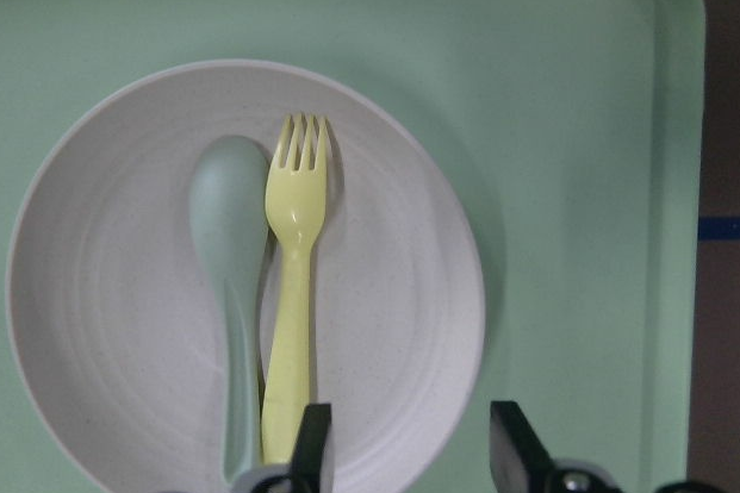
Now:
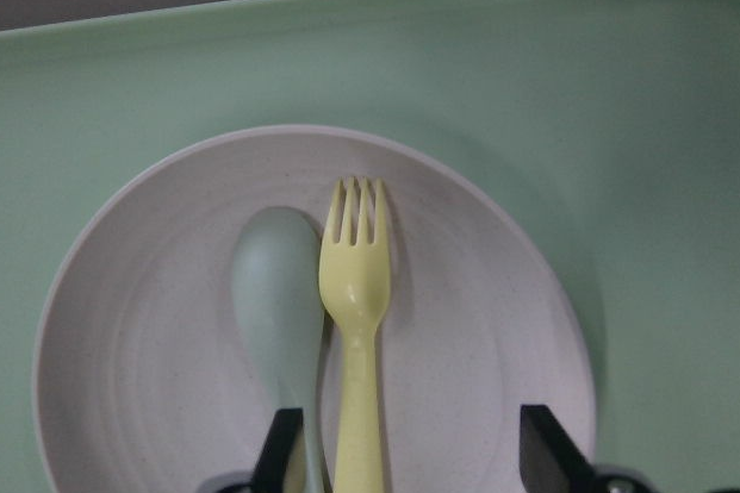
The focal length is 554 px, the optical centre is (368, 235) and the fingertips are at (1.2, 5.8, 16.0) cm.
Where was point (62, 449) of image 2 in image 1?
[29, 337]
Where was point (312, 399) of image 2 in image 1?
[253, 304]
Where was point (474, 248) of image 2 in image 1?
[401, 184]
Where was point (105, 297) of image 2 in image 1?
[76, 203]
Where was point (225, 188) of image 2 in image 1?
[189, 115]
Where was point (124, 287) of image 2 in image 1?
[93, 197]
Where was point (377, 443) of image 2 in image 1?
[306, 345]
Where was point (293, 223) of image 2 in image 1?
[247, 150]
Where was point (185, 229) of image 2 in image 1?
[151, 149]
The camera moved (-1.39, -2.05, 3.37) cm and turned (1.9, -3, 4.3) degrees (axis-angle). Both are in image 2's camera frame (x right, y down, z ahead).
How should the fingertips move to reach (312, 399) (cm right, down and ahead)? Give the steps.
Match in image 1: (253, 304)
Lens distortion: small
Without the rotation = (253, 304) rotated by (-1.9, 3, -4.3) degrees = (289, 329)
Disparity in y = 329 - 399 = -70 px
Pixels from centre = 329 - 235 = 94 px
Depth = (focal length * move down - pixels from centre * move ahead) / disparity = (554 * (-2.05) - 94 * 3.37) / (-70) = (-1135.7 - 316.78) / (-70) = -1452.48 / (-70) = 20.7 cm
Right of the camera = (x - centre x) * depth / focal length = (312 - 368) * 20.7 / 554 = -2.1 cm
Down from the camera = (y - centre y) * depth / focal length = (399 - 235) * 20.7 / 554 = 6.1 cm
Offset = (right, down, depth) - fingertips = (-2.1, 6.1, 20.7) - (1.2, 5.8, 16.0) = (-3.3, 0.3, 4.7) cm
Between the fingers? no
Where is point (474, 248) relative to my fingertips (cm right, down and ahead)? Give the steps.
Match in image 1: (401, 184)
Lens distortion: small
Without the rotation = (401, 184) rotated by (-1.9, 3, -4.3) degrees = (427, 199)
Disparity in y = 199 - 248 = -49 px
Pixels from centre = 199 - 235 = -36 px
Depth = (focal length * move down - pixels from centre * move ahead) / disparity = (554 * (-2.05) - (-36) * 3.37) / (-49) = (-1135.7 - (-121.32)) / (-49) = -1014.38 / (-49) = 20.7 cm
Right of the camera = (x - centre x) * depth / focal length = (474 - 368) * 20.7 / 554 = 4.0 cm
Down from the camera = (y - centre y) * depth / focal length = (248 - 235) * 20.7 / 554 = 0.5 cm
Offset = (right, down, depth) - fingertips = (4.0, 0.5, 20.7) - (1.2, 5.8, 16.0) = (2.8, -5.3, 4.7) cm
Between the fingers? no
